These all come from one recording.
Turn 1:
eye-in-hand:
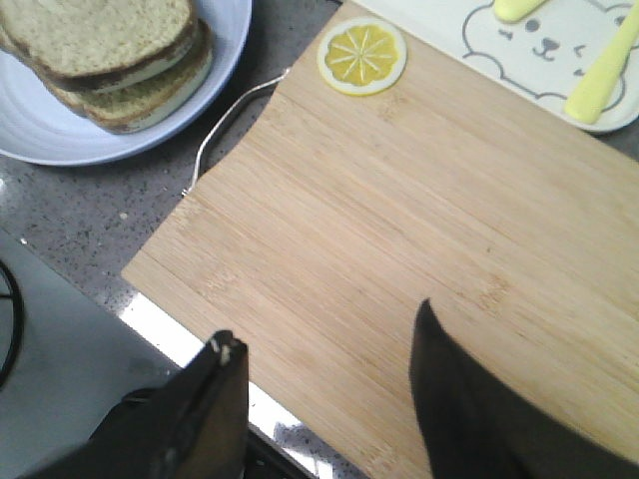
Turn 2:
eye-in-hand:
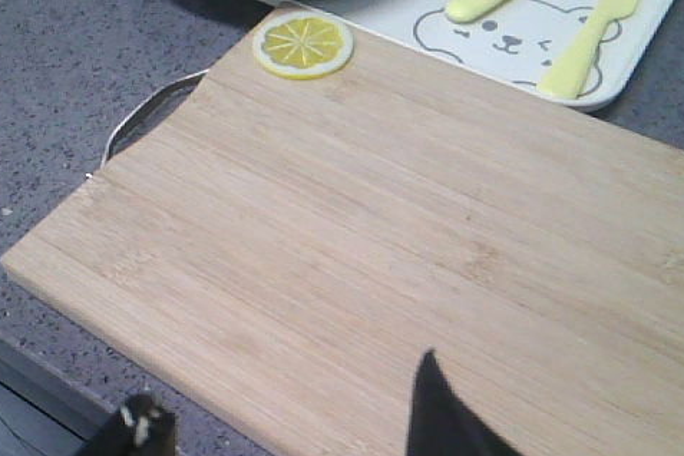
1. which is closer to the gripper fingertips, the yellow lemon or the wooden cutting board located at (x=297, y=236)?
wooden cutting board
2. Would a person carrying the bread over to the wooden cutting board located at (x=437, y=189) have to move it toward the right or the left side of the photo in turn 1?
right
